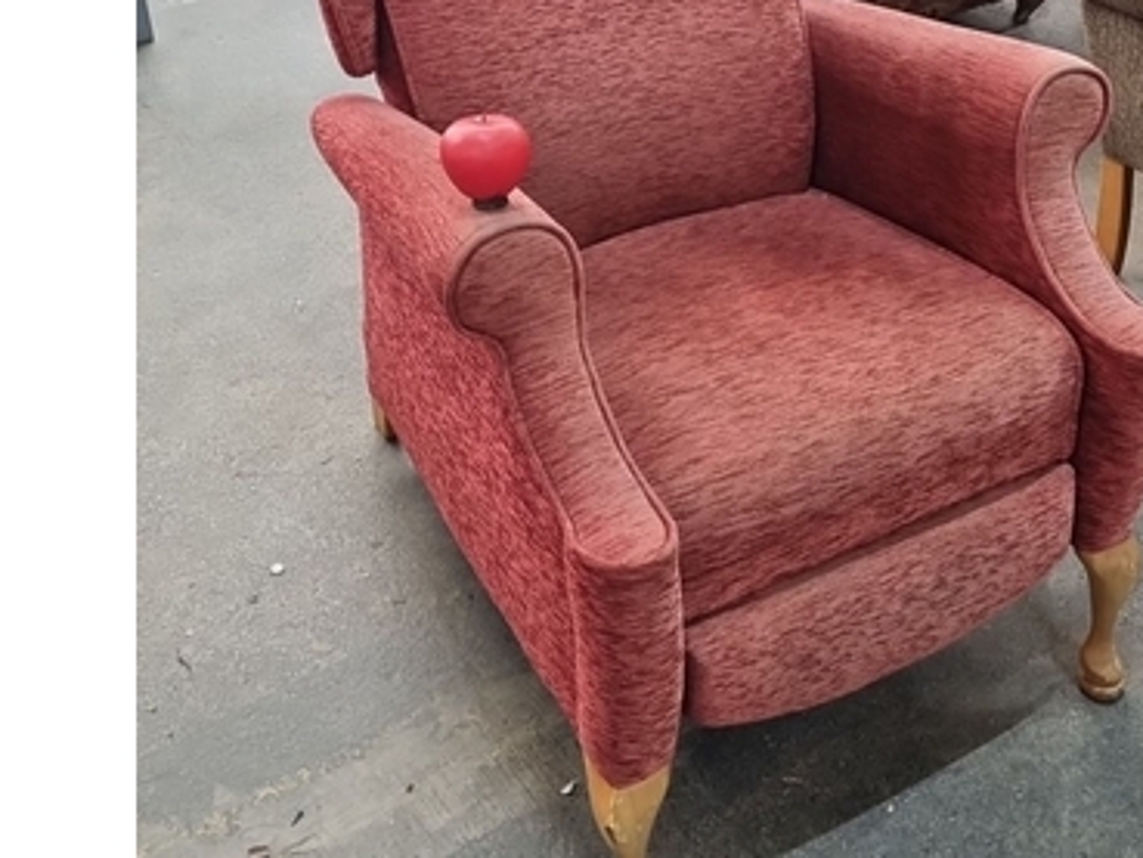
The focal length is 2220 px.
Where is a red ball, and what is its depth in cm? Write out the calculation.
Position in the image: (484, 156)
Edges: (441, 153), (528, 156)
Size in pixels = √((528 − 441)² + (156 − 153)²) = 87 px
Actual size ≈ 7.3 cm
Distance from the camera = focal length × actual size ÷ size in pixels = 2220 × 7.3 ÷ 87 = 186.3 cm
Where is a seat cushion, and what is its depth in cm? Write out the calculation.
Position in the image: (816, 385)
Edges: (599, 367), (1076, 398)
Size in pixels = √((1076 − 599)² + (398 − 367)²) = 478 px
Actual size ≈ 45.6 cm
Distance from the camera = focal length × actual size ÷ size in pixels = 2220 × 45.6 ÷ 478 = 211.8 cm
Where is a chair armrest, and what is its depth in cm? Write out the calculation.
Position in the image: (549, 407)
Edges: (370, 97), (667, 760)
Size in pixels = √((667 − 370)² + (760 − 97)²) = 726 px
Actual size ≈ 63.8 cm
Distance from the camera = focal length × actual size ÷ size in pixels = 2220 × 63.8 ÷ 726 = 195.1 cm
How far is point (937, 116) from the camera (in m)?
2.29
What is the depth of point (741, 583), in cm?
202.1
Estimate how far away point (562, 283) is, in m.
1.93
